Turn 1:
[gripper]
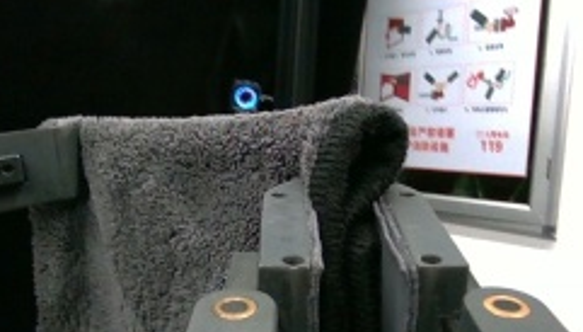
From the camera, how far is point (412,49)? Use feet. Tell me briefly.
Relative to the camera, point (412,49) sits at a depth of 4.7 feet.
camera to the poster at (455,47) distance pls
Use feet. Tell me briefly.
The distance between the lens and the poster at (455,47) is 4.4 feet.
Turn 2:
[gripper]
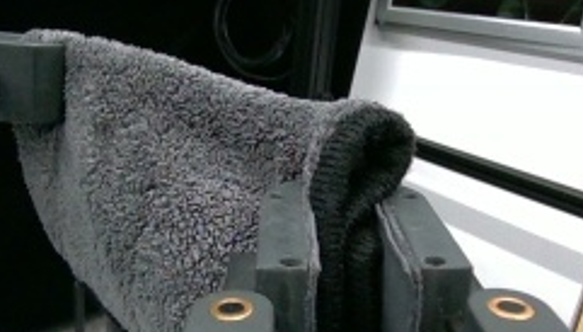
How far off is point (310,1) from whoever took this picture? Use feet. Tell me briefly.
From where the picture was taken, point (310,1) is about 4.3 feet away.
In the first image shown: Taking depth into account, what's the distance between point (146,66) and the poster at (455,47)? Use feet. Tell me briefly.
The straight-line distance between point (146,66) and the poster at (455,47) is 2.5 feet.
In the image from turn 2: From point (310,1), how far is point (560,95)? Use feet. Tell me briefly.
Point (310,1) and point (560,95) are 2.0 feet apart.
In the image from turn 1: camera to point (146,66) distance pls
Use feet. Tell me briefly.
Along the camera's viewing axis, point (146,66) is 4.0 feet out.
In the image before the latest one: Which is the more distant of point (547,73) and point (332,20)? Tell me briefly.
Between point (547,73) and point (332,20), the more distant from the lens is point (332,20).
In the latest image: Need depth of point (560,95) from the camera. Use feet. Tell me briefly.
Point (560,95) is at a depth of 3.9 feet.
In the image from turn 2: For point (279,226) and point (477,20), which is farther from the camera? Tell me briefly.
Out of point (279,226) and point (477,20), the one further from the camera is point (477,20).
